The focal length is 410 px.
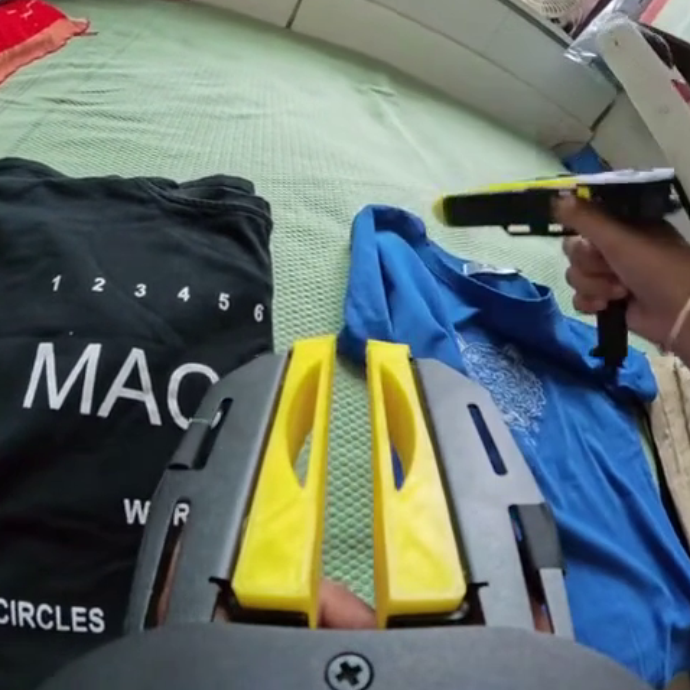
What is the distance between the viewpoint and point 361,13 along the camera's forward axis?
127.5 centimetres

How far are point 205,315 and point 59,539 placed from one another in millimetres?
179

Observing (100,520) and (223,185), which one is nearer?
(100,520)

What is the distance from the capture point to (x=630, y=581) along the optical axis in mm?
367

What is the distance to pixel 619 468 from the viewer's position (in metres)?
0.473

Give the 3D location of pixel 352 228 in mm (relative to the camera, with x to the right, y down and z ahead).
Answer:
(10, -147, 506)

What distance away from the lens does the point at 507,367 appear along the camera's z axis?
0.496m

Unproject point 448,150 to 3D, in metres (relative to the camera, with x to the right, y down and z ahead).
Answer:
(0.268, -0.514, 0.989)

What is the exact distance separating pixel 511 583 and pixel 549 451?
1.463ft

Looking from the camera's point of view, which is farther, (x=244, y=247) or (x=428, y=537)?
(x=244, y=247)

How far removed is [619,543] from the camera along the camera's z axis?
399 mm

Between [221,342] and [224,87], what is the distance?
693 mm

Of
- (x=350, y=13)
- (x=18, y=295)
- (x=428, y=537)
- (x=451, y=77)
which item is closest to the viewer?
(x=428, y=537)

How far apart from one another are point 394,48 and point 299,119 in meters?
1.033

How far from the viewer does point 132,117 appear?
537 millimetres

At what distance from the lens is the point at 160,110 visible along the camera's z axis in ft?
1.898

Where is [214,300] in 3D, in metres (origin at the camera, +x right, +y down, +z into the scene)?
(-0.098, -0.034, 0.297)

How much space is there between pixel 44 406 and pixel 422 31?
178.9 centimetres

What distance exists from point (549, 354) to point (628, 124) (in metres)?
1.860

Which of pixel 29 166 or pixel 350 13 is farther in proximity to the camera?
pixel 350 13

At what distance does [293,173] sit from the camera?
0.581m

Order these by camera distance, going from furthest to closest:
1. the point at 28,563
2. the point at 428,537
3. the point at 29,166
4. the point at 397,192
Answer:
the point at 397,192
the point at 29,166
the point at 28,563
the point at 428,537

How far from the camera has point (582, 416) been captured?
1.635 ft
